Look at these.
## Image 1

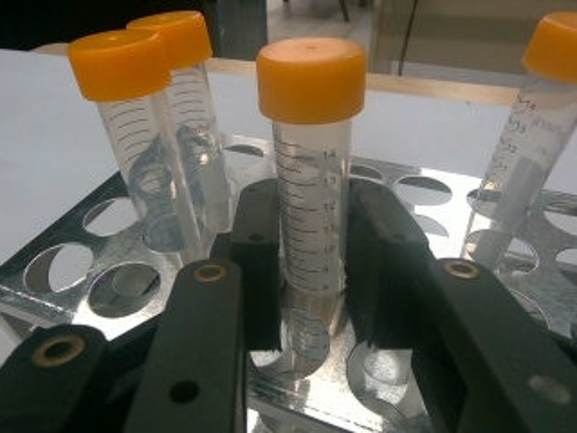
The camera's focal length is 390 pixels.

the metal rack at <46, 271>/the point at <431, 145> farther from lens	the point at <431, 145>
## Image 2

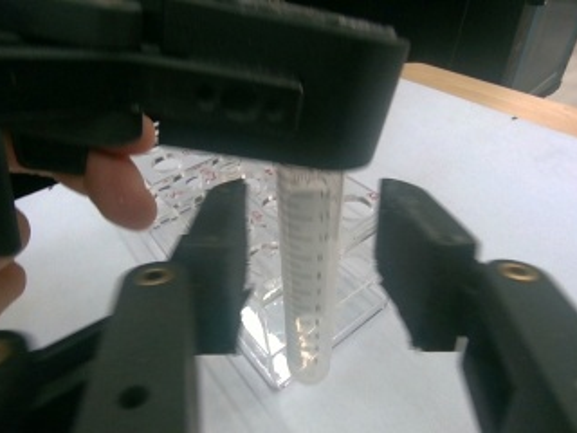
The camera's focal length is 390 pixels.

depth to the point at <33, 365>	71 millimeters
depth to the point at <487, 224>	266 millimeters
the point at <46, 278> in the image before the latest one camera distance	111 millimeters
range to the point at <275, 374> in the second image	192 millimeters
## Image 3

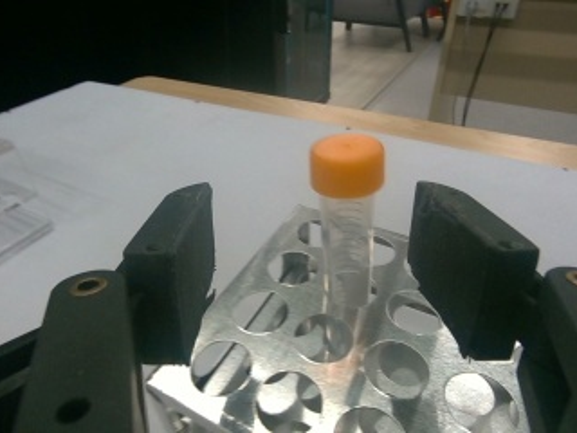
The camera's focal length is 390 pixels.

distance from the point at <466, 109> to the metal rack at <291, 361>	1504 millimeters
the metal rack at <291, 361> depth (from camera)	118 millimeters
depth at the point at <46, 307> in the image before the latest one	233 millimeters
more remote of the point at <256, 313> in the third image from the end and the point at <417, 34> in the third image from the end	the point at <417, 34> in the third image from the end
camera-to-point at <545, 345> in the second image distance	63 millimeters
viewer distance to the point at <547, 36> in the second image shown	1425 millimeters
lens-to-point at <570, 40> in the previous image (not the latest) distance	1599 millimeters
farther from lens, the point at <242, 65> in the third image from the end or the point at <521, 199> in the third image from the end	the point at <242, 65> in the third image from the end
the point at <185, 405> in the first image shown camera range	47 millimeters
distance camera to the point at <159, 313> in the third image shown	76 millimeters
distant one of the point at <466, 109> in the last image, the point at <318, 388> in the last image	the point at <466, 109> in the last image
